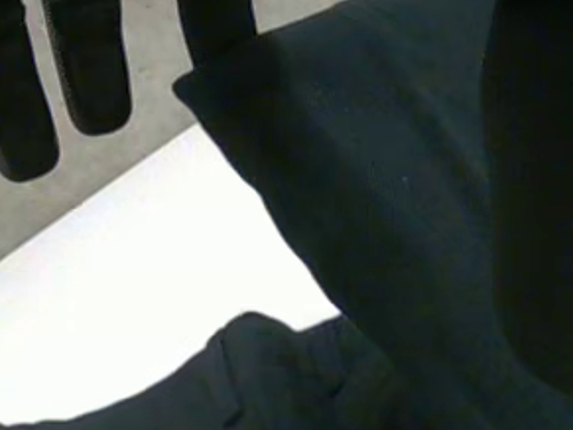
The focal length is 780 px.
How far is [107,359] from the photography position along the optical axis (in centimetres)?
56.9

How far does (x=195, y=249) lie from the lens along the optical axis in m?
0.67

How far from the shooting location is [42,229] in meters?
0.80

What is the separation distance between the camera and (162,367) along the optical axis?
0.54 m

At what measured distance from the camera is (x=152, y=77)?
0.87 m

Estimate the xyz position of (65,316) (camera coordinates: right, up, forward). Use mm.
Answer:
(-187, -85, 637)

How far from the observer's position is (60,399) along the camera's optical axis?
0.54 m

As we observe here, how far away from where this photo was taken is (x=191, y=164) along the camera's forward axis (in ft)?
2.67

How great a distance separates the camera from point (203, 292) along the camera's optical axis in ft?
1.99

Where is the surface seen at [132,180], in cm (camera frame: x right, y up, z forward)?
(-16.5, 3.6, 82.8)

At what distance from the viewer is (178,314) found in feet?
1.95
